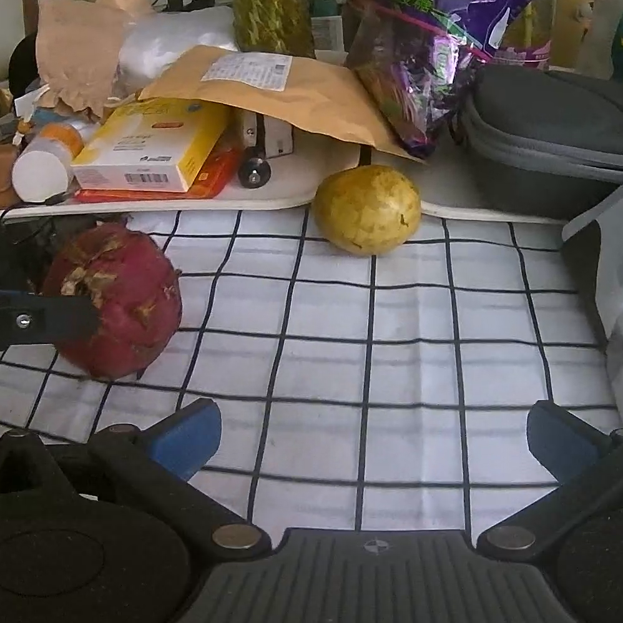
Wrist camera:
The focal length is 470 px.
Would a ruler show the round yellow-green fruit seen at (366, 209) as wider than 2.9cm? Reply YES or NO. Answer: YES.
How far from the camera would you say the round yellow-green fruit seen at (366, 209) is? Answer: Judging by eye, the round yellow-green fruit seen at (366, 209) is 25.9cm from the camera.
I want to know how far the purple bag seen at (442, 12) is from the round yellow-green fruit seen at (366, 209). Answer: The Euclidean distance from the purple bag seen at (442, 12) to the round yellow-green fruit seen at (366, 209) measures 15.7cm.
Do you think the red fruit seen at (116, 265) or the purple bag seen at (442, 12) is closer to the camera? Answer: From the camera's viewpoint, the closer of the red fruit seen at (116, 265) and the purple bag seen at (442, 12) is the red fruit.
